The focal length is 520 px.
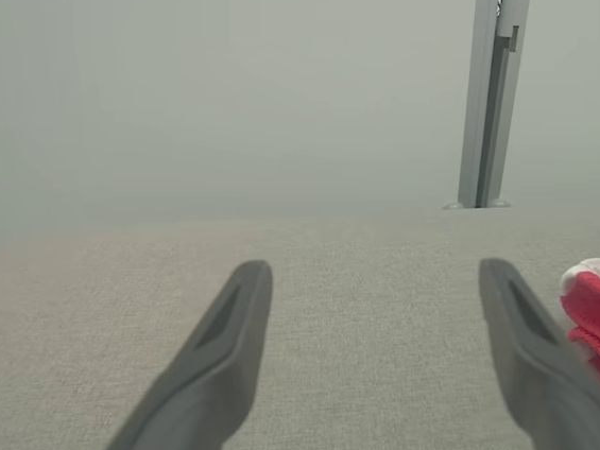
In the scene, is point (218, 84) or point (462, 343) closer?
point (462, 343)

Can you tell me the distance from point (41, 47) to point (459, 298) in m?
0.654

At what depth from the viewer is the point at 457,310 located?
1.033 ft

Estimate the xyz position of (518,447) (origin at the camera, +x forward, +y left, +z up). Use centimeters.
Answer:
(22.2, -9.9, -10.2)

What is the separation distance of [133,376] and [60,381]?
39mm

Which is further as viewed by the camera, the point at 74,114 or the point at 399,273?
the point at 74,114

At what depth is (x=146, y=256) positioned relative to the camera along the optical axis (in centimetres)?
42.0

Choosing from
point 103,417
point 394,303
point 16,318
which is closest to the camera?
point 103,417

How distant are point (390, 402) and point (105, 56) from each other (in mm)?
642

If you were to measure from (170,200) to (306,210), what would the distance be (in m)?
0.202

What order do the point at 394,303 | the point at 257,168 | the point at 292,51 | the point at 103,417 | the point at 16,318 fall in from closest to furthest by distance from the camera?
1. the point at 103,417
2. the point at 394,303
3. the point at 16,318
4. the point at 292,51
5. the point at 257,168

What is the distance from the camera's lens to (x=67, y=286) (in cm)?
39.1

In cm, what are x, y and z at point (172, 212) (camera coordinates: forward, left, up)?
(82.4, 18.5, 1.8)

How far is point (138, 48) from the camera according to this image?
0.726 meters

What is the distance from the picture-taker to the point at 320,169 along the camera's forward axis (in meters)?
0.783

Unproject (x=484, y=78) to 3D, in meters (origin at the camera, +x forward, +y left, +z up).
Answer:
(0.713, -0.263, 0.210)

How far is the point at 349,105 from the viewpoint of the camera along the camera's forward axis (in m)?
0.740

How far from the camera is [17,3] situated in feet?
2.332

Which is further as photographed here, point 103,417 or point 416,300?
point 416,300

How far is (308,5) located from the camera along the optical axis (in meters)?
0.687

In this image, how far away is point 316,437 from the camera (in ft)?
0.786

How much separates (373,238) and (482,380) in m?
0.185

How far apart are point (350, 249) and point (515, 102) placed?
1.538ft
